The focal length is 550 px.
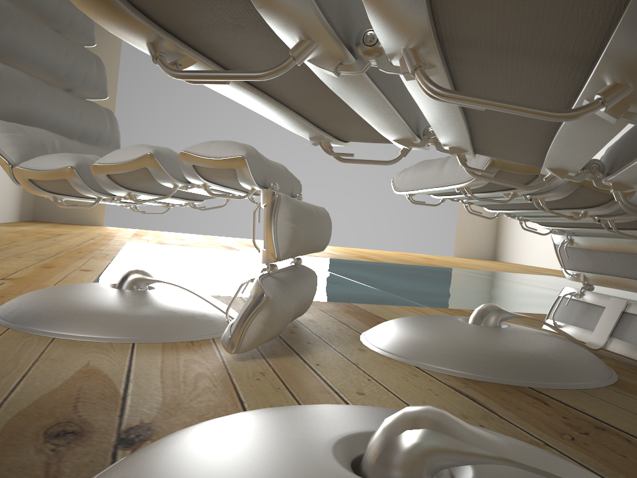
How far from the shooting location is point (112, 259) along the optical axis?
8.33 ft

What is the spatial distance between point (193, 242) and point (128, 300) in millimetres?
3682

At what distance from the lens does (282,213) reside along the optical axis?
947mm

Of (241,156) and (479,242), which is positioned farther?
(479,242)

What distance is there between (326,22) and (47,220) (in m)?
6.62

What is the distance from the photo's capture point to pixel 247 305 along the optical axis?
37.5 inches

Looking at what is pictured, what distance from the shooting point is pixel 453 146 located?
0.57 meters

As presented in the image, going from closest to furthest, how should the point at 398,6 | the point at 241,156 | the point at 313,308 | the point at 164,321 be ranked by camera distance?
the point at 398,6 < the point at 241,156 < the point at 164,321 < the point at 313,308

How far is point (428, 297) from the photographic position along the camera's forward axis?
7.42 ft

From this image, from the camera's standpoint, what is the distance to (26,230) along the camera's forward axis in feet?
13.5

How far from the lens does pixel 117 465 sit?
484 millimetres

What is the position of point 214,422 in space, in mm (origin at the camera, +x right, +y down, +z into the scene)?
(-104, 200, 552)

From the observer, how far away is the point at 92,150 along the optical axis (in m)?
1.30

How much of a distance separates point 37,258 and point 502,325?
1887mm

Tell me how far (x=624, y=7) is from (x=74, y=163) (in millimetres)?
979

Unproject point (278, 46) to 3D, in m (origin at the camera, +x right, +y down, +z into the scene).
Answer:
(-0.02, -0.11, 0.33)

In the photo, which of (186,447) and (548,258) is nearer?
(186,447)

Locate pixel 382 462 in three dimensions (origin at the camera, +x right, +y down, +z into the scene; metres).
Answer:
(0.05, 0.18, 0.42)

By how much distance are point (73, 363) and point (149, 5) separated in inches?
28.0

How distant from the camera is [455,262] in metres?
5.91

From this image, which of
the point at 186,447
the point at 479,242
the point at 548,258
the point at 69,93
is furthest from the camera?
the point at 479,242

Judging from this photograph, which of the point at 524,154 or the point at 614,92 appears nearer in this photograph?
the point at 614,92

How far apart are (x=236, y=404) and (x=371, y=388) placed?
24 centimetres
